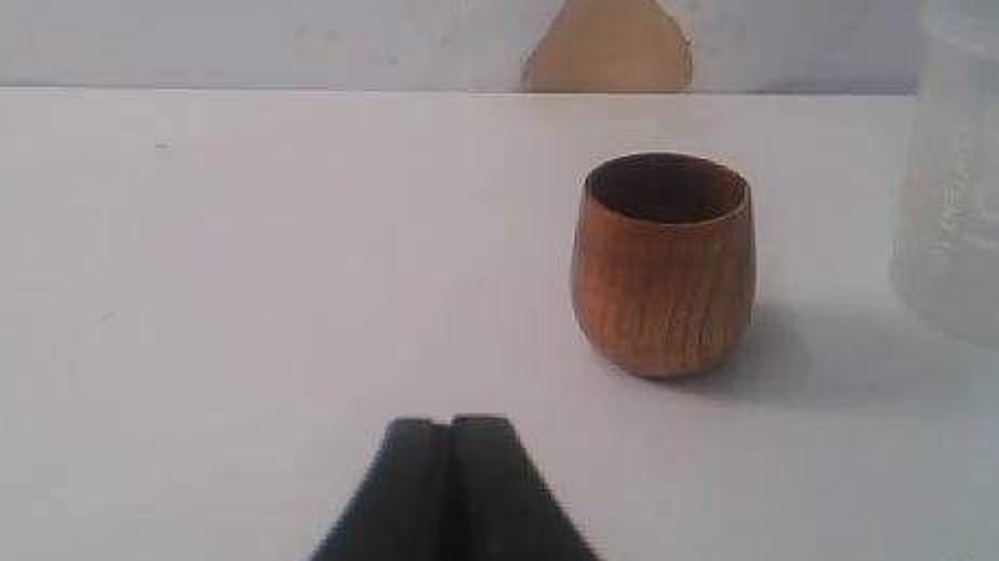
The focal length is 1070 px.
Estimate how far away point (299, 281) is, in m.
0.530
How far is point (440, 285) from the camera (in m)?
0.523
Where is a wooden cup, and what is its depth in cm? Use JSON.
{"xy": [662, 264], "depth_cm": 41.4}
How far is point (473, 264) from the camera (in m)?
0.541
